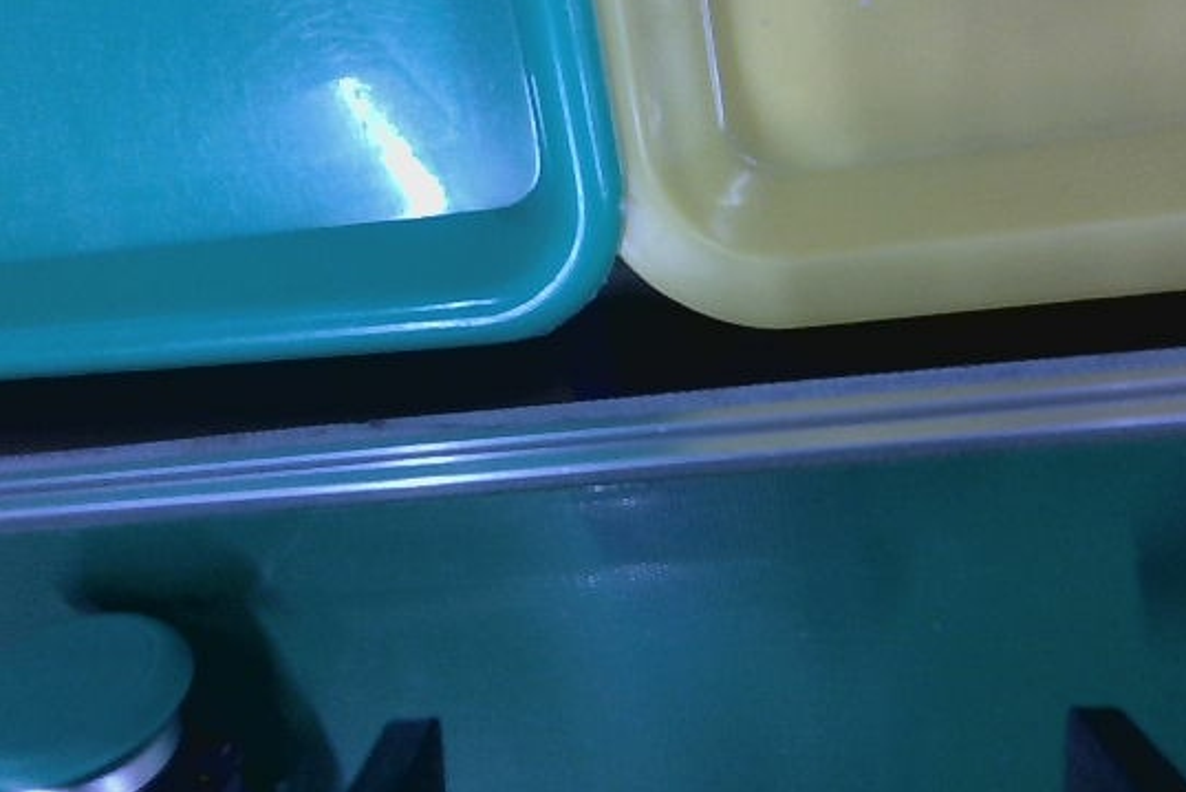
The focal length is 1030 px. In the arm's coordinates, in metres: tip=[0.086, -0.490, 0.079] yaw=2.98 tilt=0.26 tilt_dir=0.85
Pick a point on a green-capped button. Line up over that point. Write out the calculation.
Green-capped button: at (87, 689)
Spot straight below the gripper: (755, 667)
Error right in the image ≈ -0.129 m
Error up in the image ≈ -0.014 m
Image right, in the arm's axes = (cos(yaw), sin(yaw)) = (cos(2.98), sin(2.98)) = (-0.987, 0.161)
Image up, in the arm's axes = (-sin(yaw), cos(yaw)) = (-0.161, -0.987)
Move = error right × image right + error up × image up = -0.129 × (-0.987, 0.161) + (-0.014) × (-0.161, -0.987) = (0.130, -0.007) m
Goal = tip + move = (0.086, -0.490) + (0.130, -0.007) = (0.216, -0.497) m
Length of the move = √(0.130² + (-0.007)²) = 0.130 m
Lined up already (within 0.02 m)? 0.130 ≥ 0.02, so no
